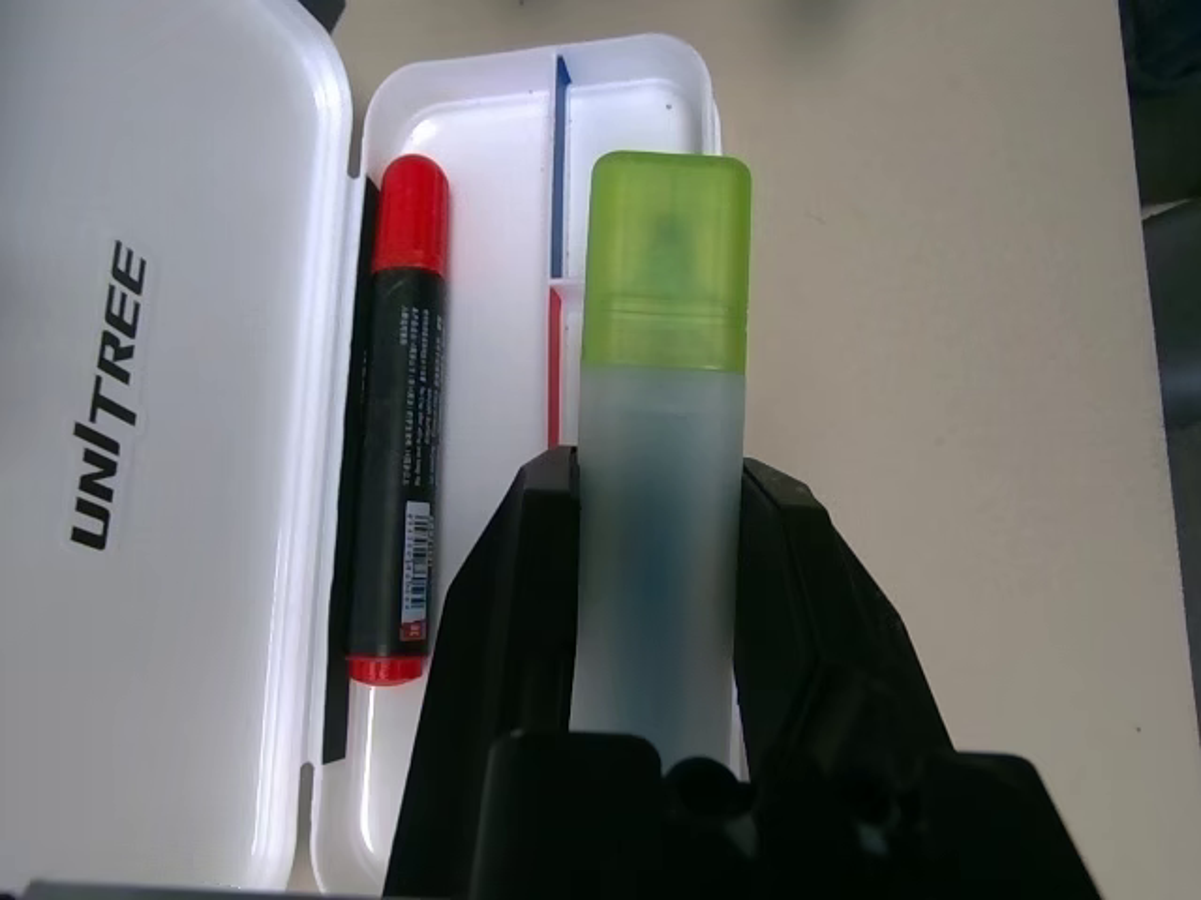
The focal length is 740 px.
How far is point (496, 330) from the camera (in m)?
0.176
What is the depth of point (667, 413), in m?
0.109
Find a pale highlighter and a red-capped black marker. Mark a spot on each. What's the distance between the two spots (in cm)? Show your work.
Pale highlighter: pixel (661, 432), depth ≈ 10.9 cm
Red-capped black marker: pixel (398, 432), depth ≈ 16.4 cm
Difference in the image plane ≈ 5.4 cm
Depth difference = 16.4 - 10.9 = 5.5 cm
Distance = √(difference in the image plane² + depth difference²) = √(5.4² + 5.5²) = 7.7 cm
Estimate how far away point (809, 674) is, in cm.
7.8
